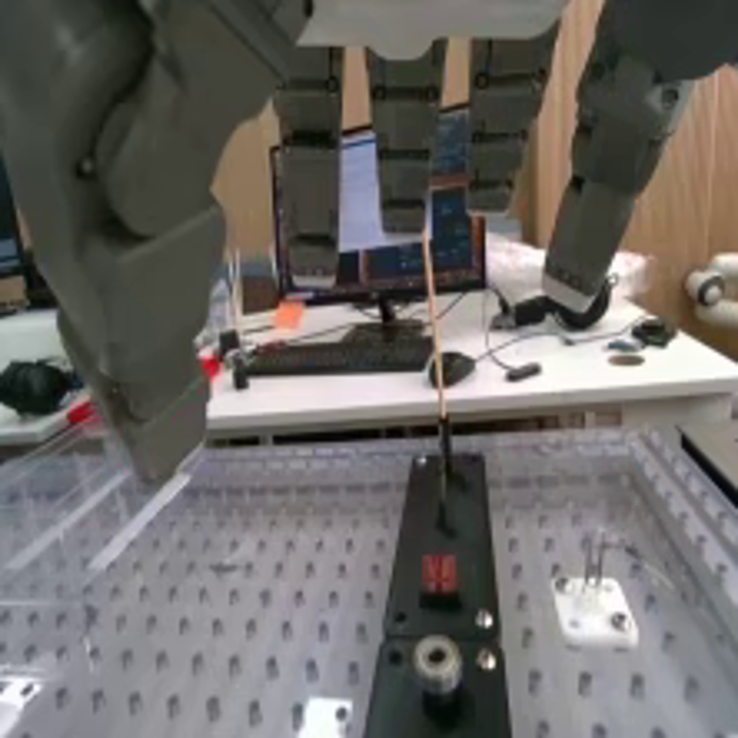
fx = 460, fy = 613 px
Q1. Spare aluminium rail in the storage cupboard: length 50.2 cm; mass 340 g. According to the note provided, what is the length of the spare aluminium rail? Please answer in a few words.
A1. 50.2 cm

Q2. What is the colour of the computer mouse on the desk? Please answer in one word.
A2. Black

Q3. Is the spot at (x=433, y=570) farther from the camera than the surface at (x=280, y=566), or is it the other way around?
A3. The surface at (x=280, y=566).

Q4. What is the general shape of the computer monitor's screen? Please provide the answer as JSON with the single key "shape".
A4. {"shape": "rectangular"}

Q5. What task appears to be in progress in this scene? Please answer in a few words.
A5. Robotic manipulation on a perforated board

